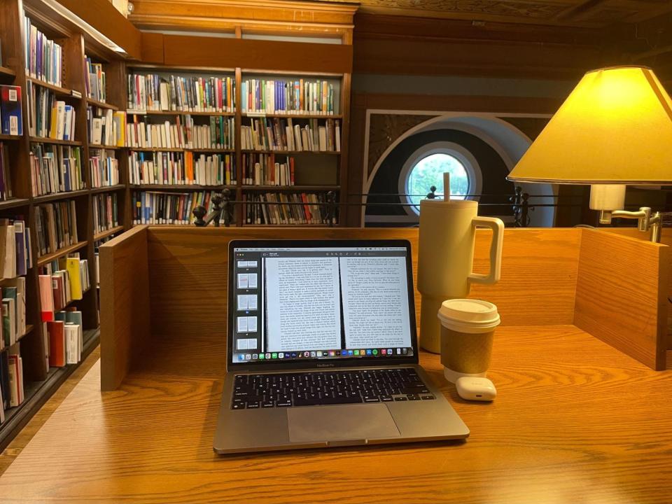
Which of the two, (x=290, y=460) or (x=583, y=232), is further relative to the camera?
(x=583, y=232)

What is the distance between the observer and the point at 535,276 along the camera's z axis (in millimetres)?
1400

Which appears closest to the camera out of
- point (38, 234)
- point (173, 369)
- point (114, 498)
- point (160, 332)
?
point (114, 498)

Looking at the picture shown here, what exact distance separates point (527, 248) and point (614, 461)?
27.4 inches

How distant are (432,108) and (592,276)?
4.05m

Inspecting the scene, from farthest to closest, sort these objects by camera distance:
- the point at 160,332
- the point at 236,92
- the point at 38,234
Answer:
the point at 236,92 > the point at 38,234 > the point at 160,332

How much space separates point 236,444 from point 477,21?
504cm

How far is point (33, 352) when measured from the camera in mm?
2811

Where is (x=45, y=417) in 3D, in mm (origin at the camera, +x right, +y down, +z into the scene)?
(-1488, 847, 2611)

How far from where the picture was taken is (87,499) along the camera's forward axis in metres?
0.68

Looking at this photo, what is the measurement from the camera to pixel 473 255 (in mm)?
1278

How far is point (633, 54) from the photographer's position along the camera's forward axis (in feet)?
16.7

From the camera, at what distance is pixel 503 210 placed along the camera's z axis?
21.9 ft

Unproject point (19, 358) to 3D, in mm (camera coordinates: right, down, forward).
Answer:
(-1612, 541, 2604)

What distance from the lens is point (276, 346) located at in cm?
103

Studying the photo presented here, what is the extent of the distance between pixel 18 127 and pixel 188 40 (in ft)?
6.17

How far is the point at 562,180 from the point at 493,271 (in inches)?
9.3

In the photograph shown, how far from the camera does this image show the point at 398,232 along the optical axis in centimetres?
130

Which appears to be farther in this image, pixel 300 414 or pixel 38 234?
pixel 38 234

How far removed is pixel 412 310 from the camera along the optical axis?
42.8 inches

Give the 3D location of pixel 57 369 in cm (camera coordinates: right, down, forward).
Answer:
(-164, 70, 301)

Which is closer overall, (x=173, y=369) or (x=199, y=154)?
(x=173, y=369)

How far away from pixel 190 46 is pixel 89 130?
108 centimetres
